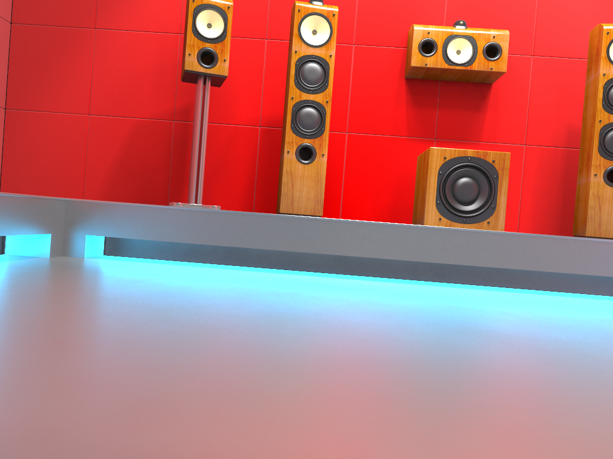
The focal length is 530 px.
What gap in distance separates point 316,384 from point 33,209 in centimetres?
169

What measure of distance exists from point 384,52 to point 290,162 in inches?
39.7

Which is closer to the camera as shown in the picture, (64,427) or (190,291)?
(64,427)

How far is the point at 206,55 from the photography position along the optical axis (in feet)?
8.40

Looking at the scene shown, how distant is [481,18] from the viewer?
2.98 meters

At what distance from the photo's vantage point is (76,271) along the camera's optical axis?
1.83 m

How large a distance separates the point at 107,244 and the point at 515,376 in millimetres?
2052

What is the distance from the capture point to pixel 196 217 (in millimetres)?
2265

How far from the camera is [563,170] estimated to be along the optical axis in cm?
297

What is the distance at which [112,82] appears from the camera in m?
3.07

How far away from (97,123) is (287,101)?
1247 mm

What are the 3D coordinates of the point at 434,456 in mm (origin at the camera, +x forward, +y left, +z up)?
(557, -134, -239)

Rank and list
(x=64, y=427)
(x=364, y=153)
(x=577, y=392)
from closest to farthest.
(x=64, y=427) → (x=577, y=392) → (x=364, y=153)

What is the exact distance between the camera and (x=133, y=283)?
1644 millimetres

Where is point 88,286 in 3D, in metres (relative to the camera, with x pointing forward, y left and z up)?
(1.52, 0.62, -0.16)

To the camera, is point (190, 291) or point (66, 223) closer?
point (190, 291)

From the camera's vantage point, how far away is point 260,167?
9.98 ft

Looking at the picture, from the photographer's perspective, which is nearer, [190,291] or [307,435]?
[307,435]

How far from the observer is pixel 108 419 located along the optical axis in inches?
23.1

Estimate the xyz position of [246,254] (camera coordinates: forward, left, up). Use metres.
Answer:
(2.46, 0.28, -0.12)

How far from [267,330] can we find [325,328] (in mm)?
139

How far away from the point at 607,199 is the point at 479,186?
2.02 feet

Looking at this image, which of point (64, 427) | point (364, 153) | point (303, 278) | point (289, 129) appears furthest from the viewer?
point (364, 153)
